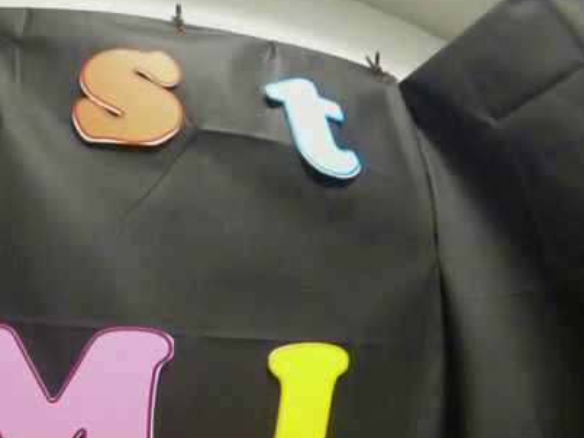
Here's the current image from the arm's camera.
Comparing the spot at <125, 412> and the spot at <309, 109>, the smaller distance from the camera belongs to the spot at <125, 412>.
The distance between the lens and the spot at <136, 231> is 0.71 metres.
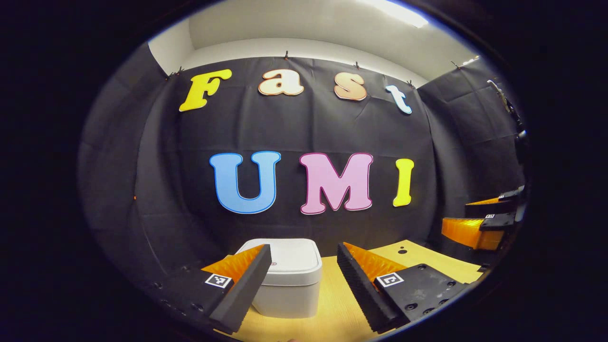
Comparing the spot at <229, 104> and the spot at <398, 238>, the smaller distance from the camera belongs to the spot at <229, 104>.
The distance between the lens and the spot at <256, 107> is 0.63 metres.
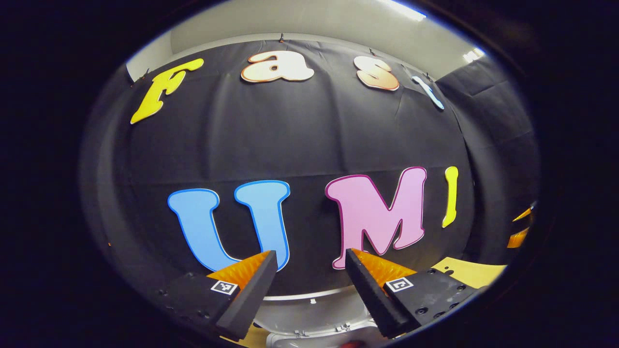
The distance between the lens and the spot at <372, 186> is 0.38 metres.
